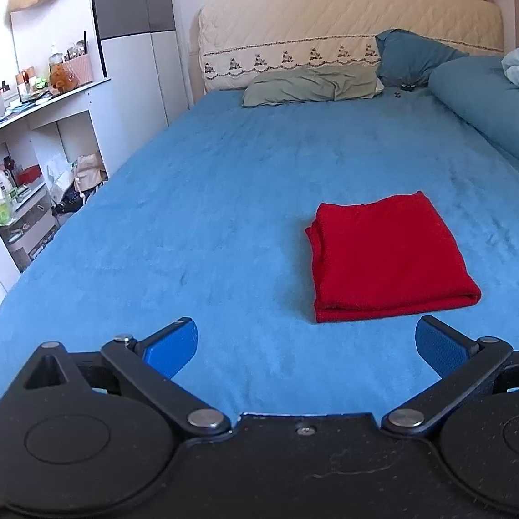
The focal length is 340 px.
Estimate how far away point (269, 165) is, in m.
0.861
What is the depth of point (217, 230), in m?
0.622
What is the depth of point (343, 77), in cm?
142.2
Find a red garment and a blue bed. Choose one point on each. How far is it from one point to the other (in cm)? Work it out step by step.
Red garment: pixel (390, 257), depth ≈ 50.2 cm
Blue bed: pixel (219, 210), depth ≈ 68.9 cm
Gap across the image ≈ 32.4 cm
Depth gap = 68.9 - 50.2 = 18.7 cm
Straight-line distance = √(gap across the image² + depth gap²) = √(32.4² + 18.7²) = 37.4 cm
